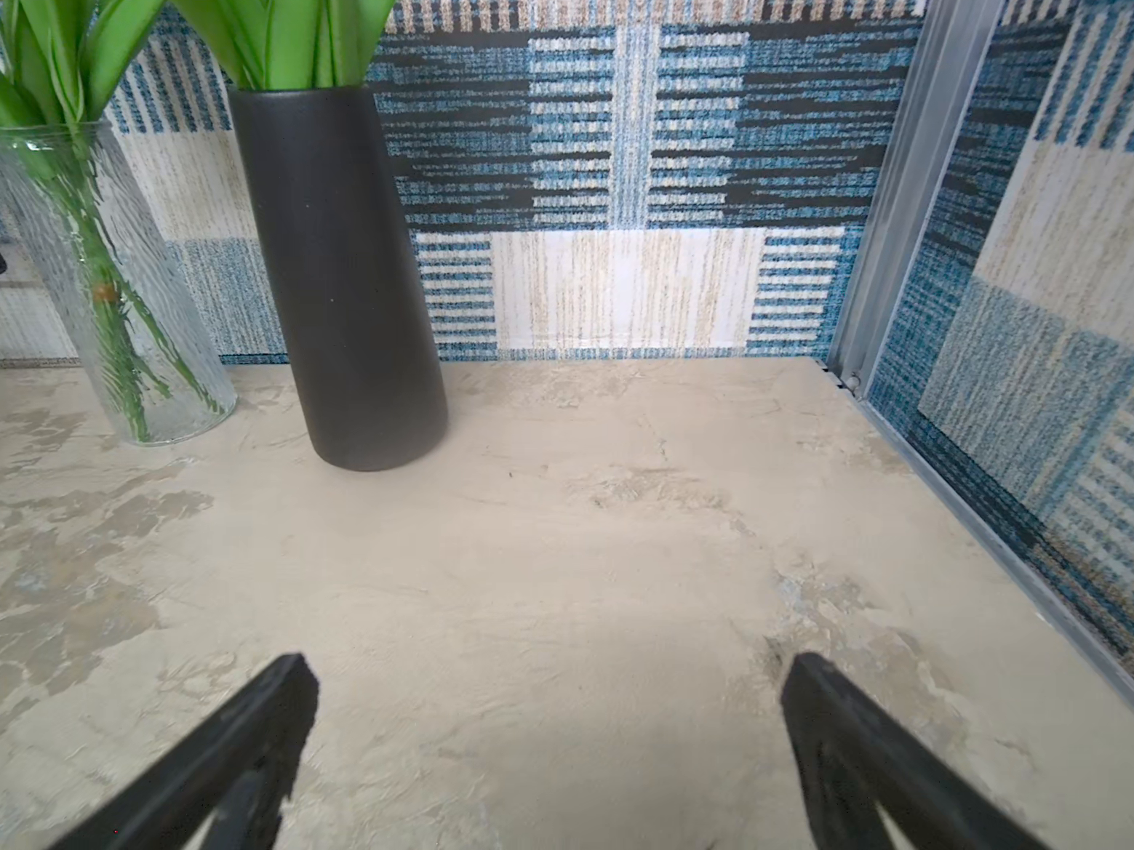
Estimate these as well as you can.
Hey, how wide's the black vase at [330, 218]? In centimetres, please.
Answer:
Somewhere near 8.2 centimetres.
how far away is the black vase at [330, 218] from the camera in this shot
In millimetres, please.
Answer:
263 millimetres from the camera.
